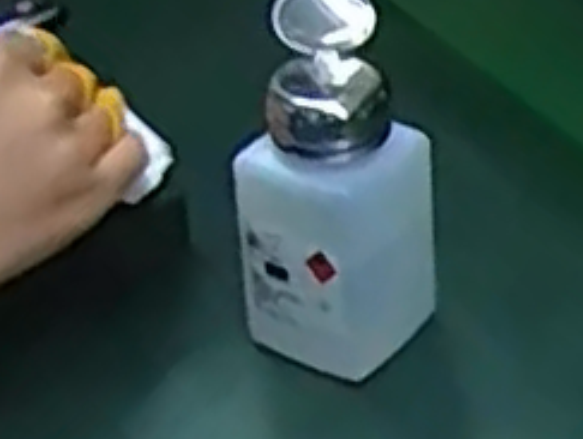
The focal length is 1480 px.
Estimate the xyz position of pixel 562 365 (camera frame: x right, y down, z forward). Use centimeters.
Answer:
(9.6, 5.2, 51.8)

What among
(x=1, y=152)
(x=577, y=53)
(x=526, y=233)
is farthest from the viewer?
(x=577, y=53)

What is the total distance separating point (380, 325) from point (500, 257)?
0.214 feet

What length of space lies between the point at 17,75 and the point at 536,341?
20.1 cm

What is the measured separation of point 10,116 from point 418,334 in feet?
0.52

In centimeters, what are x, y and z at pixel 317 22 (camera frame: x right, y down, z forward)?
(0.9, -6.3, 48.6)

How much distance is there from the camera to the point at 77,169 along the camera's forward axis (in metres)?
0.52

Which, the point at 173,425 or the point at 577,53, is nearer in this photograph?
the point at 173,425

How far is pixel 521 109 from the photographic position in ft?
1.94

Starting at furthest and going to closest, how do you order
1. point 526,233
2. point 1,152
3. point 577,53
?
1. point 577,53
2. point 526,233
3. point 1,152

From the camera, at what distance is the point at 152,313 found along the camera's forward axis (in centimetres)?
54.2

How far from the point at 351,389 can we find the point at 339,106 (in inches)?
3.89

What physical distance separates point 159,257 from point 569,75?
0.21 m

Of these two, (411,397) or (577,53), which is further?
(577,53)

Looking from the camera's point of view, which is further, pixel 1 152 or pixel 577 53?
pixel 577 53

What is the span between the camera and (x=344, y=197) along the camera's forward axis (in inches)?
19.09

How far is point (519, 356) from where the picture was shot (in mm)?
520

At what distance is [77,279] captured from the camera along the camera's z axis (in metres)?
0.53

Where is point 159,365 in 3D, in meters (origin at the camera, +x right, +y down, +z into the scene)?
(-0.047, 0.052, 0.528)

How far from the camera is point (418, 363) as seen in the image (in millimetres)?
521

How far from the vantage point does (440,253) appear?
544 mm

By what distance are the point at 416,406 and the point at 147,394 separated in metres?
0.09

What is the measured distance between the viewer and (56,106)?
51.6 centimetres
